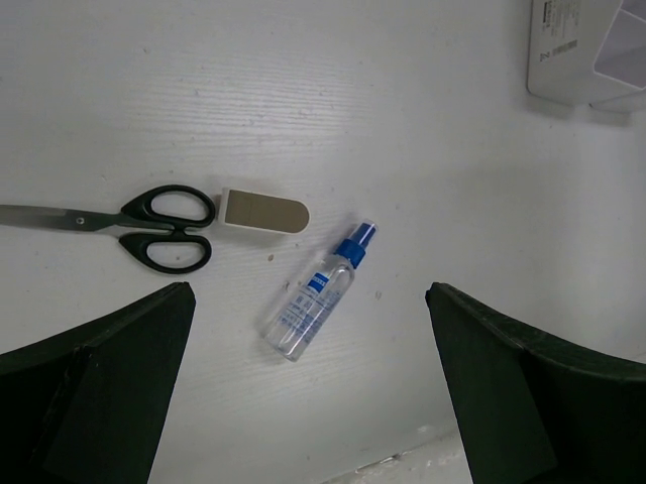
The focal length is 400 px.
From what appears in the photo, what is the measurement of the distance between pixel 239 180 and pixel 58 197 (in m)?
0.12

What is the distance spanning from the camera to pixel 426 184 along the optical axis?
0.38 metres

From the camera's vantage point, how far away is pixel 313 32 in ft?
1.06

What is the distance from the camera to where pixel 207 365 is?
302mm

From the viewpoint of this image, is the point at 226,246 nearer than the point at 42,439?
No

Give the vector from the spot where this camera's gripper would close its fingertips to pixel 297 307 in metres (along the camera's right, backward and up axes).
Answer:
(-0.016, -0.157, -0.030)

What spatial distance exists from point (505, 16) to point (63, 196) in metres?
0.45

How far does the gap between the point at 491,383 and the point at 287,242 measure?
241 mm

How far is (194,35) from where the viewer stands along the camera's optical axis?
285 mm

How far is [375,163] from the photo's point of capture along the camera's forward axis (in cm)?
35.5

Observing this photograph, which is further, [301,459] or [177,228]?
[301,459]

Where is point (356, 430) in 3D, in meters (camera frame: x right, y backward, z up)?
(0.028, -0.361, -0.168)

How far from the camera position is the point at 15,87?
244mm

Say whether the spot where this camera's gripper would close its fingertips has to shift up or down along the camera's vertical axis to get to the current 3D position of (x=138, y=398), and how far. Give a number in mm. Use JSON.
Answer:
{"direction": "down", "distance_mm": 25}

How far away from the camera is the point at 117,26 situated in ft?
0.87

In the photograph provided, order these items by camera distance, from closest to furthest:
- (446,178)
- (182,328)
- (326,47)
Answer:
(182,328)
(326,47)
(446,178)

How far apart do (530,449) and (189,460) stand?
29.1 cm

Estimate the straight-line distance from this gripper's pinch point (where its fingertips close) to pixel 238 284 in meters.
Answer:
0.17

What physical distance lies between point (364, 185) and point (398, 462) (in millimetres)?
270

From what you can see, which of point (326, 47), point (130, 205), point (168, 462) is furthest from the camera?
point (326, 47)

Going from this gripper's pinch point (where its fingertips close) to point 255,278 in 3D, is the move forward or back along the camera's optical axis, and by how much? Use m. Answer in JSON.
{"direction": "forward", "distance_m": 0.165}

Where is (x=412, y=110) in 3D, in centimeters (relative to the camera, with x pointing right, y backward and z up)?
(8.1, -36.8, 12.8)

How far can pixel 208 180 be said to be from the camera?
0.29m

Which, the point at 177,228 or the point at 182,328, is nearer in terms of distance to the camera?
the point at 182,328

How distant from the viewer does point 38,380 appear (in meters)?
0.07

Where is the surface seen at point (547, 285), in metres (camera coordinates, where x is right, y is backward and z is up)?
(0.261, -0.462, -0.045)

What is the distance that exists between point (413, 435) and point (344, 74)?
34.6 cm
